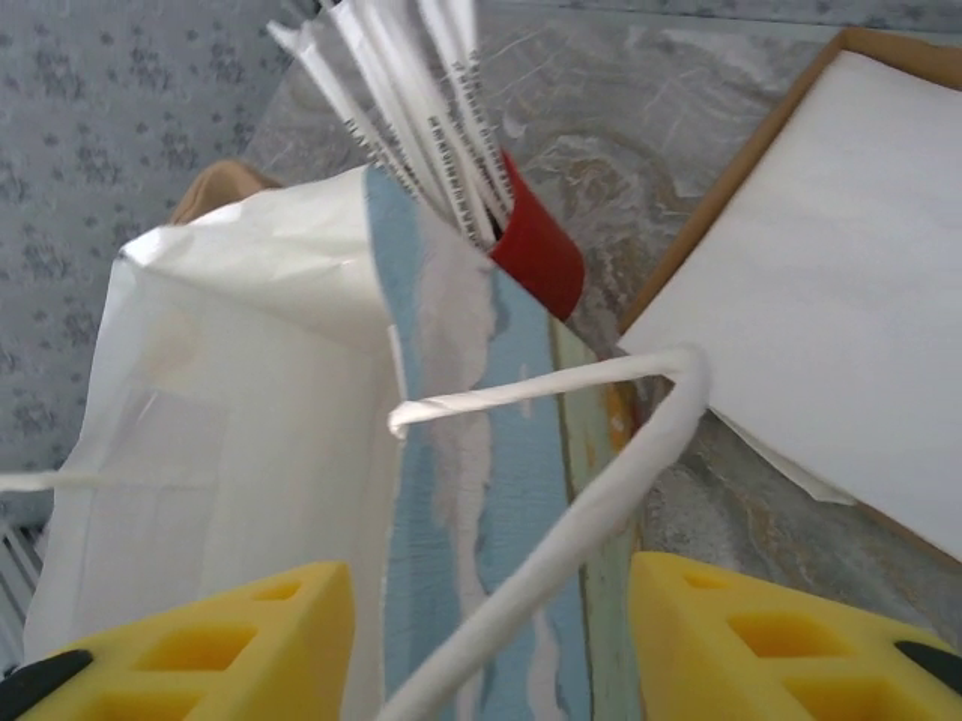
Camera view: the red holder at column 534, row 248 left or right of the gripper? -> Right.
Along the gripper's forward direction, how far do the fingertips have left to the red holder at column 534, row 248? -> 270 mm.
